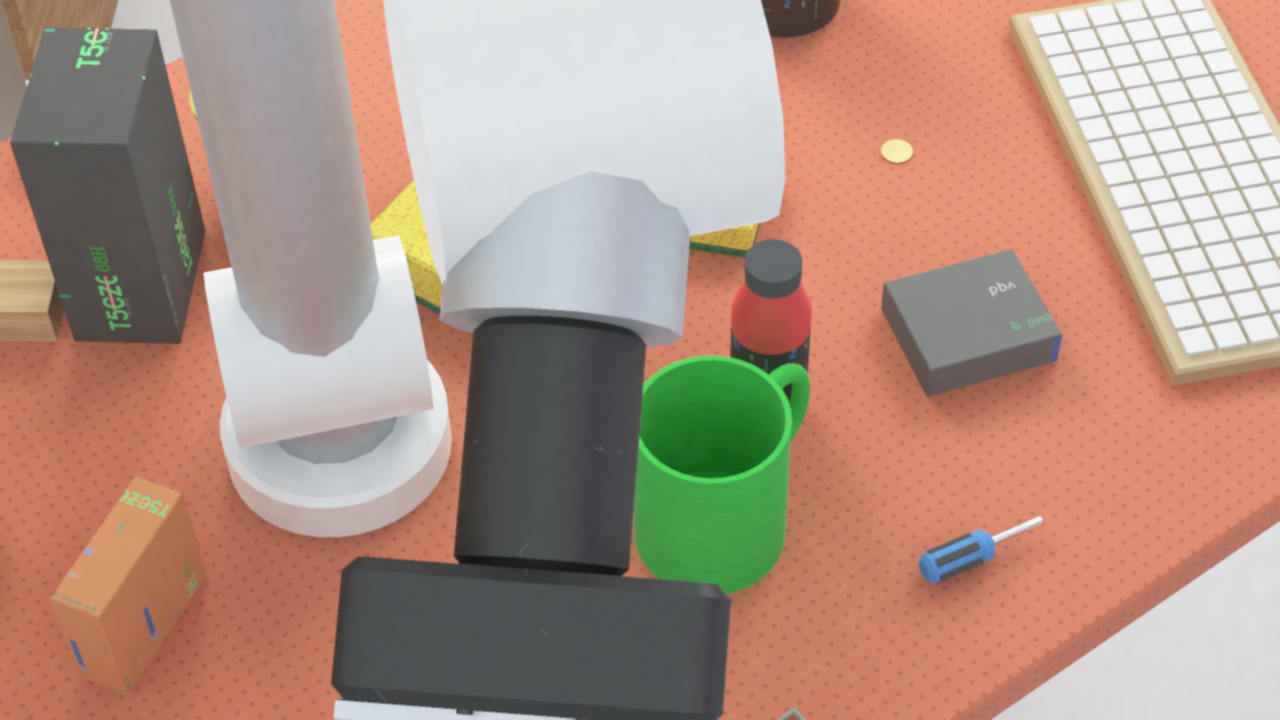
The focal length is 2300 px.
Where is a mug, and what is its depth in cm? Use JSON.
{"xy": [716, 440], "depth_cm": 123.5}
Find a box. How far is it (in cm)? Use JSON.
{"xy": [129, 585], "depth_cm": 114.2}
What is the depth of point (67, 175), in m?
1.218
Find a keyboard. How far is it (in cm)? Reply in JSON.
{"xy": [1171, 170], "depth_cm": 137.6}
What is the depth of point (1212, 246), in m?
1.337
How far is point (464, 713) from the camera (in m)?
0.647
